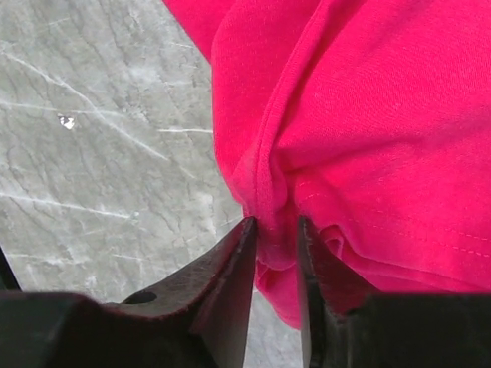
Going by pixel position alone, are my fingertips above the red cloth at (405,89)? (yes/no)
No.
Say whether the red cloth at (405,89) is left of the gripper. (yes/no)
No.
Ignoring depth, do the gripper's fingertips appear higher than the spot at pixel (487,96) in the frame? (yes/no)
No.
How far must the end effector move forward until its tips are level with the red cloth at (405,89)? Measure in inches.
About 1.4 in, forward only.
